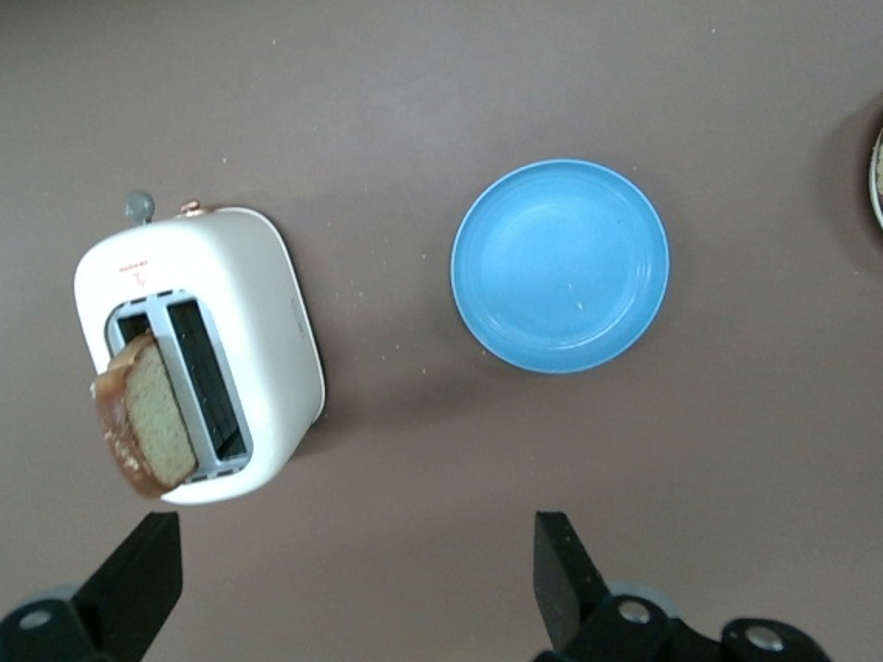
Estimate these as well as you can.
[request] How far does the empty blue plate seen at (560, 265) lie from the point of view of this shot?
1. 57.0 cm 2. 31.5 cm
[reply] 1.
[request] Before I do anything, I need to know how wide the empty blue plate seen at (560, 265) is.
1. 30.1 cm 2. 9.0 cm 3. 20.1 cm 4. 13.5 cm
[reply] 3.
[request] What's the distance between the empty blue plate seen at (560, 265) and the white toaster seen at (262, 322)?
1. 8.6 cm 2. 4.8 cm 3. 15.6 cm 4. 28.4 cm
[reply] 4.
